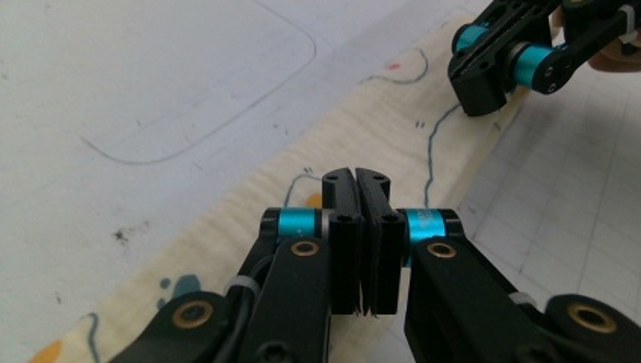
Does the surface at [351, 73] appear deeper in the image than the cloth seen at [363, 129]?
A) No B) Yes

B

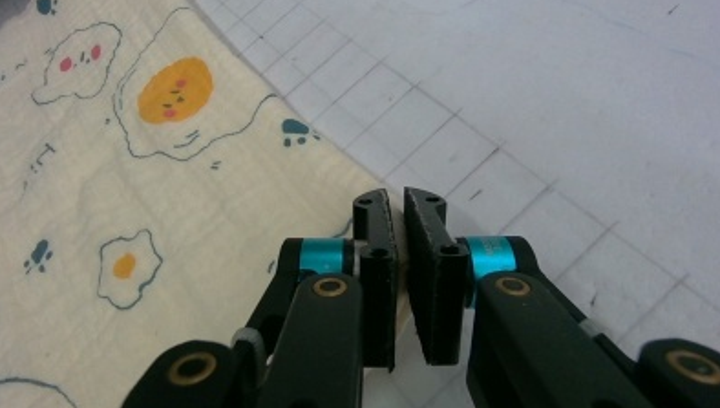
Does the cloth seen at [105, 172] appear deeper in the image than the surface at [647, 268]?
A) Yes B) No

A

